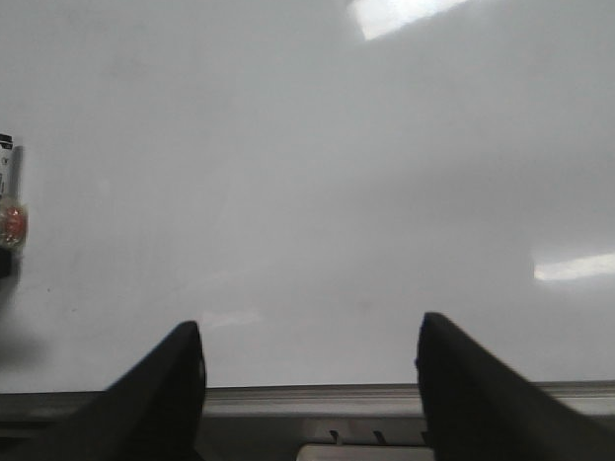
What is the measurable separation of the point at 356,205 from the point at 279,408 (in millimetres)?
143

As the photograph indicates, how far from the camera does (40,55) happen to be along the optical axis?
406 millimetres

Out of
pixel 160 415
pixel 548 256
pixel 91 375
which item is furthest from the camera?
pixel 91 375

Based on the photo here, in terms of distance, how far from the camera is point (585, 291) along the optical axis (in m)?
0.26

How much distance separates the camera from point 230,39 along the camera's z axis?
0.34 m

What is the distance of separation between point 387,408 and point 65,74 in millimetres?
354

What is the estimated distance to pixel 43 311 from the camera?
0.41m

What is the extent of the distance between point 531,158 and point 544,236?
0.04m

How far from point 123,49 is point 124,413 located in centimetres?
36.1

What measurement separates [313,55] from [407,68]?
6.3 centimetres

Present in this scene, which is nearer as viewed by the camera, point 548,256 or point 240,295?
point 548,256

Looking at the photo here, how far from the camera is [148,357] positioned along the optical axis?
9.3cm

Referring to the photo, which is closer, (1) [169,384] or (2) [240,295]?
(1) [169,384]

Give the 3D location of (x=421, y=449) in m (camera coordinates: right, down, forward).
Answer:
(0.095, 0.183, 0.412)

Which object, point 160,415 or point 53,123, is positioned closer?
point 160,415

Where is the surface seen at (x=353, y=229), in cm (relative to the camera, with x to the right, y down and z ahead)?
(3.0, -0.1, 31.0)

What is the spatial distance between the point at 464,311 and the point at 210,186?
0.627 feet

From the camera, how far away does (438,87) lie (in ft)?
0.95

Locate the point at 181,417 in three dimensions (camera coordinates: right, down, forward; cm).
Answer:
(-2.5, 3.6, 9.5)

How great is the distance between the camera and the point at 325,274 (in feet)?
1.04

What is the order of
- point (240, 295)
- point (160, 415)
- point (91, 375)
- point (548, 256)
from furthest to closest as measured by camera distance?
point (91, 375) > point (240, 295) > point (548, 256) > point (160, 415)

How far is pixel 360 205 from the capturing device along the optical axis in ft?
1.01

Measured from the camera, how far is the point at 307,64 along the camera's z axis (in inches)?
12.57
